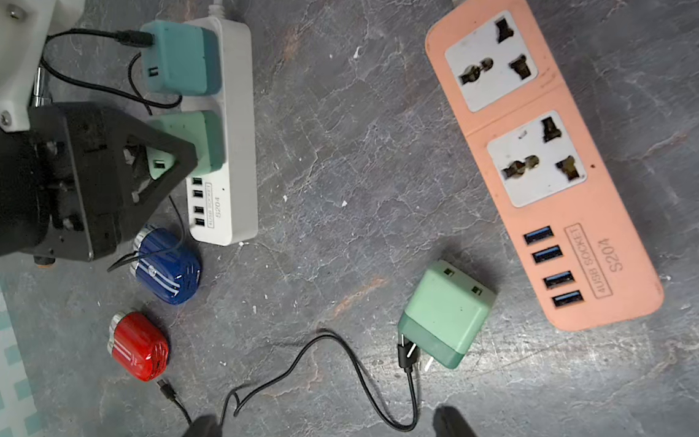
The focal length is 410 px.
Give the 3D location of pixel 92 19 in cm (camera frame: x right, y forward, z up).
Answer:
(-26.7, 40.8, 19.1)

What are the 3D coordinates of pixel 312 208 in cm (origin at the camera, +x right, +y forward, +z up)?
(-2.9, 31.0, 0.7)

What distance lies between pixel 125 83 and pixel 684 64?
1.413 ft

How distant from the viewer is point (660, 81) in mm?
203

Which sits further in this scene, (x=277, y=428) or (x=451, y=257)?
(x=277, y=428)

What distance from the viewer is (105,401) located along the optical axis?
527 millimetres

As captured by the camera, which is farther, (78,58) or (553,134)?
(78,58)

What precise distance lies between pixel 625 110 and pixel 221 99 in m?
0.254

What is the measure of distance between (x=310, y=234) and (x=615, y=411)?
210 millimetres

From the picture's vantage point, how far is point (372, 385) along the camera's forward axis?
30.9 cm

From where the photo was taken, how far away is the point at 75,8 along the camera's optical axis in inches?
7.90

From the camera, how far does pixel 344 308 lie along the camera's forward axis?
12.20 inches

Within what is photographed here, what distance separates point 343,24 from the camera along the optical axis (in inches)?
10.80

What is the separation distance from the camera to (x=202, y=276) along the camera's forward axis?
1.264 feet

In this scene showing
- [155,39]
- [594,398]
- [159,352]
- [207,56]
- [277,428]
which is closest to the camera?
[594,398]

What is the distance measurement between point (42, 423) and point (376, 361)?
0.667 m

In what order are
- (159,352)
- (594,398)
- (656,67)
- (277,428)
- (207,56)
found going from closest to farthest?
1. (656,67)
2. (594,398)
3. (207,56)
4. (277,428)
5. (159,352)

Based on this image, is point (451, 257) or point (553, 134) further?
point (451, 257)

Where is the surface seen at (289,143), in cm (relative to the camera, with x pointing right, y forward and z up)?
(-4.7, 31.1, 5.3)

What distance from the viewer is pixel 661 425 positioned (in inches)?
8.86

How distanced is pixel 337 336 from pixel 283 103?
170mm

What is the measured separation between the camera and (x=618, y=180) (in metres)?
0.217

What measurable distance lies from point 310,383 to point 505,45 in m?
0.269
